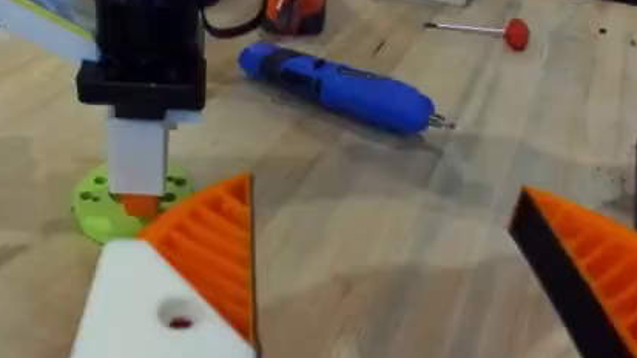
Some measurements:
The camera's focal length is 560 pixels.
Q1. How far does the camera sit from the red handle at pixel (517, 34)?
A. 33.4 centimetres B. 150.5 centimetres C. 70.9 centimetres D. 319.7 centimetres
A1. C.

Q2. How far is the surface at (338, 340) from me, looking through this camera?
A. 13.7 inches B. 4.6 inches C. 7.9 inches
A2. A.

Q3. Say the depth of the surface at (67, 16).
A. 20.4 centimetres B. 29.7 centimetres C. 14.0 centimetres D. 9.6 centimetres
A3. B.

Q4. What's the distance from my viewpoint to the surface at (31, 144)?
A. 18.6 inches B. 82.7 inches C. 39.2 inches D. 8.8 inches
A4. A.

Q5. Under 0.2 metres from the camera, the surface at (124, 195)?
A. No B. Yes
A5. A.

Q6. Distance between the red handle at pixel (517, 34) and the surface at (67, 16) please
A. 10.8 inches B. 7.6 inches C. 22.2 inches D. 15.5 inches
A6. C.

